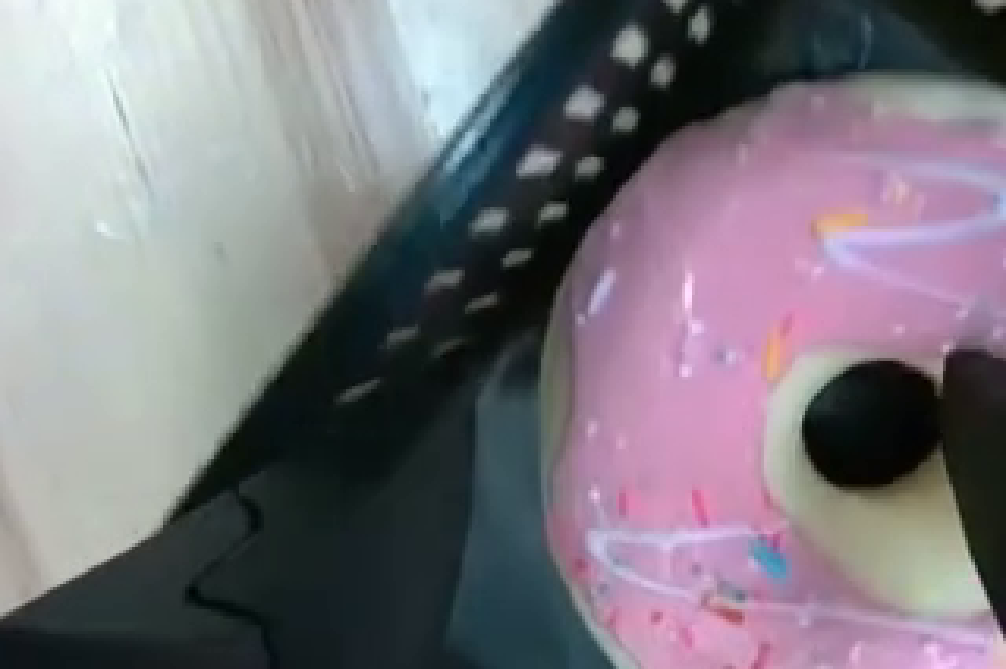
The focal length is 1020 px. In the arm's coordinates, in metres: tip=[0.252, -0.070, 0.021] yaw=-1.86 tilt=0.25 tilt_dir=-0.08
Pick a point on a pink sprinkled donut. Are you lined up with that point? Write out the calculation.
Pink sprinkled donut: pixel (734, 293)
Spot straight below the gripper: (735, 409)
Offset right in the image ≈ -0.001 m
Offset up in the image ≈ 0.012 m
Image right, in the arm's axes = (cos(yaw), sin(yaw)) = (cos(-1.86), sin(-1.86)) = (-0.285, -0.958)
Image up, in the arm's axes = (-sin(yaw), cos(yaw)) = (0.958, -0.285)
Move = offset right × image right + offset up × image up = -0.001 × (-0.285, -0.958) + 0.012 × (0.958, -0.285) = (0.012, -0.002) m
Goal = tip + move = (0.252, -0.070) + (0.012, -0.002) = (0.264, -0.072) m
Distance to move = √(0.012² + (-0.002)²) = 0.012 m
Lined up (within 0.02 m)? 0.012 < 0.02, so yes
